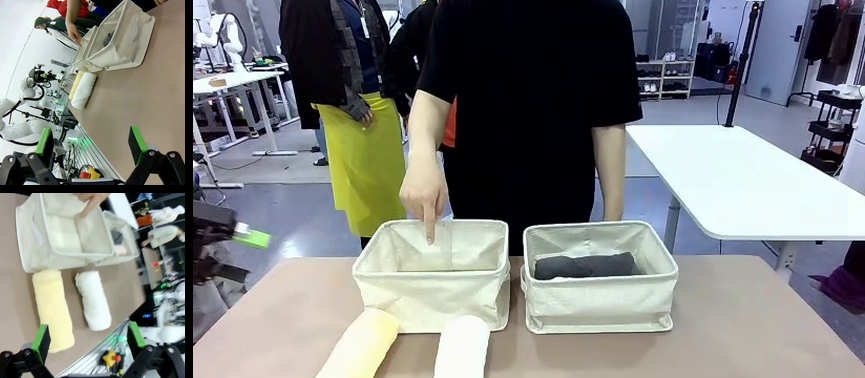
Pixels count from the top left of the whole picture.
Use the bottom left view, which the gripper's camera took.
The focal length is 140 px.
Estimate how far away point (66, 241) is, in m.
0.483
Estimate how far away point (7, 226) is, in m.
0.322
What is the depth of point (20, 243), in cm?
34.1
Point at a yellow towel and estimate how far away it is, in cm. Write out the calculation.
Pixel: (53, 309)
Edges: (38, 314), (67, 307)
Apparent span = √((67 − 38)² + (314 − 307)²) = 30 px
True span ≈ 7.7 cm
Depth = focal length × true span ÷ apparent span = 140 × 7.7 ÷ 30 = 35.9 cm
